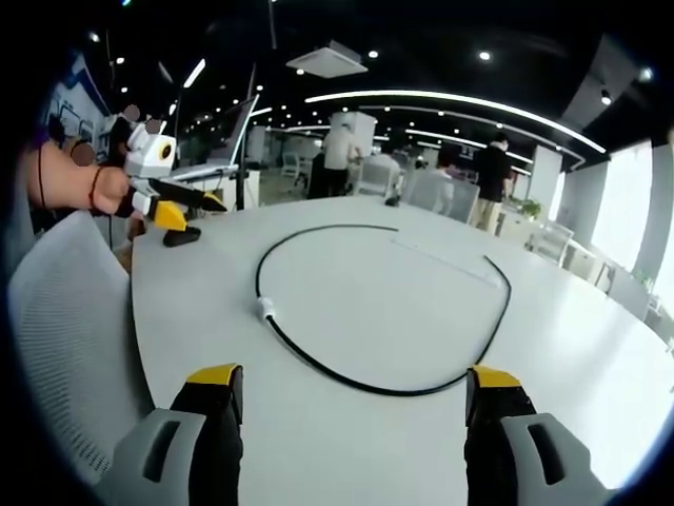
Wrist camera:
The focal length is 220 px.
Range to the spot at (270, 185)? I need it in feet. Roughly is fine. Use a full sentence.
From the viewpoint of this photo, the spot at (270, 185) is 15 ft away.
Which is further into the scene, the spot at (393, 74) or the spot at (504, 186)? Use a full sentence.
Checking the spot at (393, 74) against the spot at (504, 186), the farther from the camera turns out to be the spot at (393, 74).
Which of these two is further from the camera: the spot at (333, 73), the spot at (302, 178)? Use a full sentence.
For the spot at (333, 73) versus the spot at (302, 178), the deeper object is the spot at (302, 178).
Along the viewing direction, how far away is the spot at (353, 149)? I need it in feet. Roughly is fine. Use a full sentence.
The spot at (353, 149) sits 11 ft from the camera.
